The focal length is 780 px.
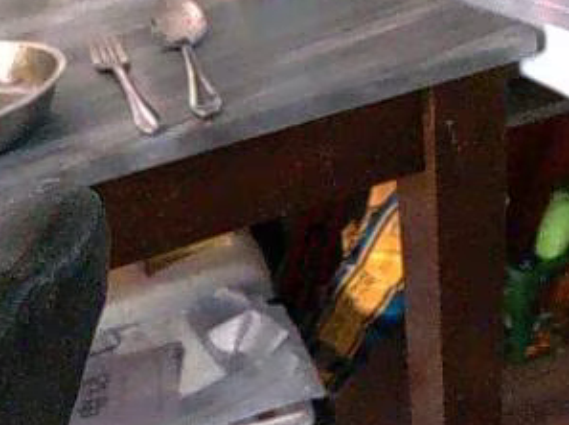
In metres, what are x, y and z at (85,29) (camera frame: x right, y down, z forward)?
(-0.161, -0.148, 0.624)

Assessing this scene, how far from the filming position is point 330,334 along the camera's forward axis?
1.064 m

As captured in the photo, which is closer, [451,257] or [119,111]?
[119,111]

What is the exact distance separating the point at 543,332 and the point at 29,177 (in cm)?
94.4

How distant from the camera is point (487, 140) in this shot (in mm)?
540

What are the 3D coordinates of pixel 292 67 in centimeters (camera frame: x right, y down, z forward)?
(0.5, -9.3, 49.3)

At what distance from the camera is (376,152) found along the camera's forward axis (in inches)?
20.48

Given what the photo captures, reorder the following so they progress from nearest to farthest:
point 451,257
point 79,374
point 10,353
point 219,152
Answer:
point 10,353
point 79,374
point 219,152
point 451,257

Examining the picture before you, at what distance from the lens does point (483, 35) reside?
0.496 meters

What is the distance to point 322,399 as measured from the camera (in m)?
0.885

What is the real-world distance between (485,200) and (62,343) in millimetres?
518

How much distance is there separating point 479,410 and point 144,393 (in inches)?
15.62

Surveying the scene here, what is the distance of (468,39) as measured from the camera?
0.493m

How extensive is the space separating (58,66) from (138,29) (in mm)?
149

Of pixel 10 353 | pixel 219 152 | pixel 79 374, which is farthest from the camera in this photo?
pixel 219 152

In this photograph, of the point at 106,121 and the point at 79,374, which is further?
the point at 106,121

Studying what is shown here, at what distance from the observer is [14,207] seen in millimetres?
91

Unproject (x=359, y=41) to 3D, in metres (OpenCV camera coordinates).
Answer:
(0.050, -0.116, 0.517)

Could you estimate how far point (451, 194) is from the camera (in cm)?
55.9

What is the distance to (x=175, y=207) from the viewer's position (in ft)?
1.565

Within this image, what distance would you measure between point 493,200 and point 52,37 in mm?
369

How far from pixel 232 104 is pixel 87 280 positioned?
1.212ft
